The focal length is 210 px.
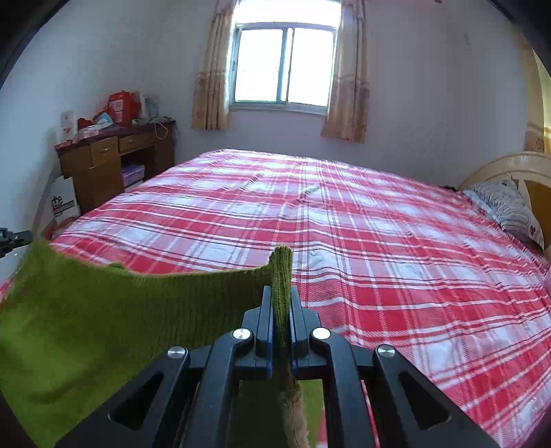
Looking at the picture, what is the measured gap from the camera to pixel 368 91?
1.38 metres

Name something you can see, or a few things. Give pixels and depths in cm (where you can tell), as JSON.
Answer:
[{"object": "red plaid bedspread", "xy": [378, 241], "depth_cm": 38.5}, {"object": "green sweater", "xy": [103, 316]}]

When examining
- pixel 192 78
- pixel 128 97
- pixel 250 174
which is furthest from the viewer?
pixel 192 78

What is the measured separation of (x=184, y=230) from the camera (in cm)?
35.9

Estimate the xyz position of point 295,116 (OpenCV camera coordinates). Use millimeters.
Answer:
(165, -1104, 1703)

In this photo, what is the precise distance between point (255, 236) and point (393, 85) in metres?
2.00

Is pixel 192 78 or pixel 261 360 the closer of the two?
pixel 261 360

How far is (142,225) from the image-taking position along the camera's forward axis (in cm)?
35.1

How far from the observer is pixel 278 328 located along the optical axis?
0.09 m

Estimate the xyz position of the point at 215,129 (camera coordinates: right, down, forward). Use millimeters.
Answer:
(-586, -1017, 1750)

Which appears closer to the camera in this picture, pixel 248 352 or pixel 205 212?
pixel 248 352

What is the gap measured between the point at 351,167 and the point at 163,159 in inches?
70.35

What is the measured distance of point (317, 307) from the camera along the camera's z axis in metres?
0.24

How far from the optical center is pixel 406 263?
32.8cm

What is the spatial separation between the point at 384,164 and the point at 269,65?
57.45 inches

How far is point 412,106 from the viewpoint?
1.37 metres

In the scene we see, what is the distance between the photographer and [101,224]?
1.103 feet

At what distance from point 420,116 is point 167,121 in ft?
8.06
